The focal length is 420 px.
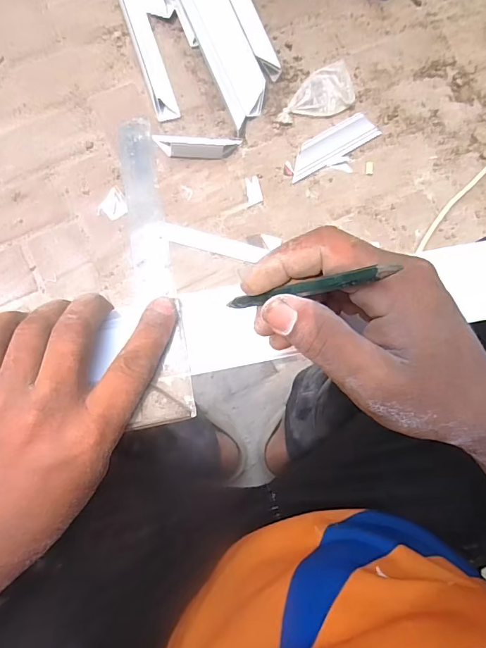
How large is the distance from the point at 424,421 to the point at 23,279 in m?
0.743

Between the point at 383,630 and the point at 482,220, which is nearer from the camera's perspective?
the point at 383,630

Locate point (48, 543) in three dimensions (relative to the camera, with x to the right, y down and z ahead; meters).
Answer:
(-0.106, 0.120, 0.232)

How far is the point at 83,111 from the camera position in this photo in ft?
2.710

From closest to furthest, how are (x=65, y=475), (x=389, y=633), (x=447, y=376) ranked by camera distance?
1. (x=447, y=376)
2. (x=65, y=475)
3. (x=389, y=633)

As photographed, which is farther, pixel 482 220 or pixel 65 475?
pixel 482 220

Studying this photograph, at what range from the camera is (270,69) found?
83.9 cm

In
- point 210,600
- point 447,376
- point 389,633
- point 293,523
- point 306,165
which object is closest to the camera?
point 447,376

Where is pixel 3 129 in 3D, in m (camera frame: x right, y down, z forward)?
(-0.456, -0.370, 0.806)

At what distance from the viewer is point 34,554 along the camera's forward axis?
22.7 cm

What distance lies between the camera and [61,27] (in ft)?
2.835

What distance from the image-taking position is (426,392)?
0.197m

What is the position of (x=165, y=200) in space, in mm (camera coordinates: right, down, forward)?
(-145, -230, 788)

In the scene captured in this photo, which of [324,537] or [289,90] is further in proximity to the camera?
[289,90]

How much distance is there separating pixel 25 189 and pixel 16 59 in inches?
11.26

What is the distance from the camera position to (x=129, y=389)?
24.2 centimetres

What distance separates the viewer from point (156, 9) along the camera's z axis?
866 mm

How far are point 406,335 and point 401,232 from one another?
0.697m

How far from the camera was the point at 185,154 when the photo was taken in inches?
31.67

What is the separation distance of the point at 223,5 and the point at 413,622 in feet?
3.182

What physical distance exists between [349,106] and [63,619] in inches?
35.71

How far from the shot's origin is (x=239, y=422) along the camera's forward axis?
0.728m

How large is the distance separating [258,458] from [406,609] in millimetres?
444
